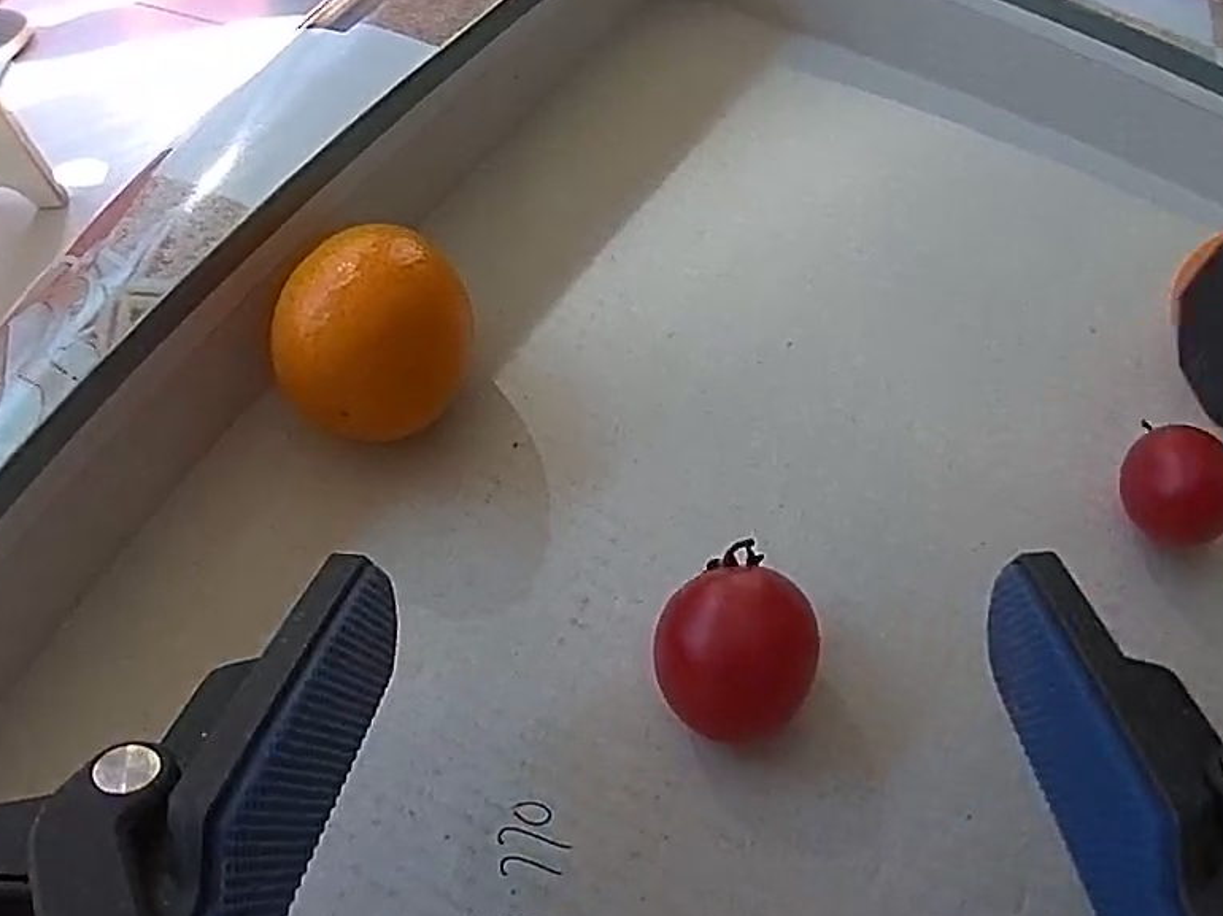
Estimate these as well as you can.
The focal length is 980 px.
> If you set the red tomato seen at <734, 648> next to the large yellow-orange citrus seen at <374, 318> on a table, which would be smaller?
the red tomato
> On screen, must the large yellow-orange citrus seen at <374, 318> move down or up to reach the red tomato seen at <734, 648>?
down
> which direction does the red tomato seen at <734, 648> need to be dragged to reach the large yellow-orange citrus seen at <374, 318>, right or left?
left
